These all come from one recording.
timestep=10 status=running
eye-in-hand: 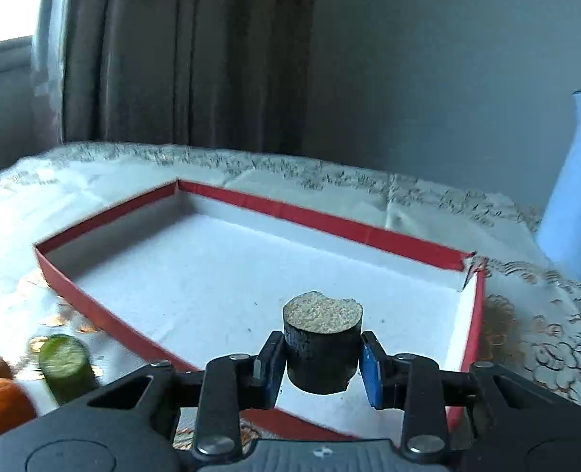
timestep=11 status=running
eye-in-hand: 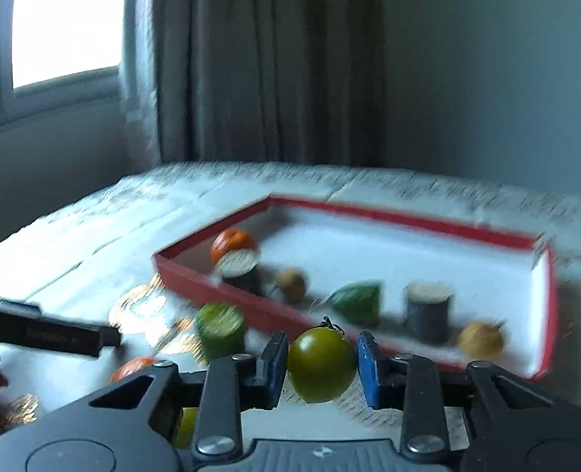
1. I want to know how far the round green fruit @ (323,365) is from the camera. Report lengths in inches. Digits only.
4.7
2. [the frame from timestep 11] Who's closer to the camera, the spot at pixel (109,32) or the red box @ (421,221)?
red box @ (421,221)
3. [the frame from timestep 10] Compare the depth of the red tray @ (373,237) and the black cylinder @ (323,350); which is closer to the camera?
black cylinder
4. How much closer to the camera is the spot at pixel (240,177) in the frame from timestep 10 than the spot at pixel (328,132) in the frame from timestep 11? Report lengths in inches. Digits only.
28.8
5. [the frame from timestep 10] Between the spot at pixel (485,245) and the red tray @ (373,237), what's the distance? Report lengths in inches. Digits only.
6.4
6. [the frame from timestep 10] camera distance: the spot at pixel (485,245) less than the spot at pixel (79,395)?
no
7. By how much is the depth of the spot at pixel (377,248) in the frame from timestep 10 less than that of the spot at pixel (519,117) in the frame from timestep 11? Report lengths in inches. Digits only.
23.7
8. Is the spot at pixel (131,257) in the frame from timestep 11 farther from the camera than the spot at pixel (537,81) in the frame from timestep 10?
no
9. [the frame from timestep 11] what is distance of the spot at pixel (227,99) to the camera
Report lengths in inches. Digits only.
34.5
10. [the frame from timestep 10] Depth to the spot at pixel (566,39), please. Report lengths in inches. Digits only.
25.8
